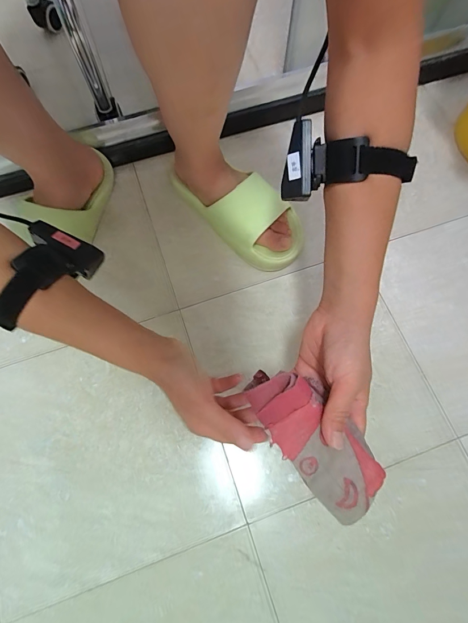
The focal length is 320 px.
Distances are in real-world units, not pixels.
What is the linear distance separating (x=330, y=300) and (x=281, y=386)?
0.099 m

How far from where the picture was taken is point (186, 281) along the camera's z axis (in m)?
0.507

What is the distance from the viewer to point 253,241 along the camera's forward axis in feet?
1.586

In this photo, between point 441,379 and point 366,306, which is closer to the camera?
point 366,306

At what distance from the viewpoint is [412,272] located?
0.499m

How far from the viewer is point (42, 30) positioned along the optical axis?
691mm

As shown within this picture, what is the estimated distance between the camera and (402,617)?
0.367 meters

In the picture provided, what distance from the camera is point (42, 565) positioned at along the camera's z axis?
1.257ft

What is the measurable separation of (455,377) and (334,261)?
296mm

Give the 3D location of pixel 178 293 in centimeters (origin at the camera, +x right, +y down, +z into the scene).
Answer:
(-8.6, -2.9, 49.9)

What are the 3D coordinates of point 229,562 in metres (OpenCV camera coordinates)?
(-0.005, 0.300, 0.385)

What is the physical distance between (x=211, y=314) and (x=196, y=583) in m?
0.337

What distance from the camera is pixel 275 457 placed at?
1.389 ft

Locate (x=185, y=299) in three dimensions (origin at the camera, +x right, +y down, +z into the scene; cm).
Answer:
(-7.5, -1.8, 49.7)

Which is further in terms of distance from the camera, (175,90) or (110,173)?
(110,173)

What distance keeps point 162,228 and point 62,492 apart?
15.92 inches

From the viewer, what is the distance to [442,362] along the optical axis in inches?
18.24

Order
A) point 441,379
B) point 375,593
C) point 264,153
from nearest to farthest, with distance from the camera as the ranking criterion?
1. point 375,593
2. point 441,379
3. point 264,153

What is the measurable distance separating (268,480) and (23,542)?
309mm

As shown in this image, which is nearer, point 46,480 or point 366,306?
point 366,306

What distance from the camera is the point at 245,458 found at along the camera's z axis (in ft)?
1.395

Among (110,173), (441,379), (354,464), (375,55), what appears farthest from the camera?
(110,173)

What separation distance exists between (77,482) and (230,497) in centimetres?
19.7
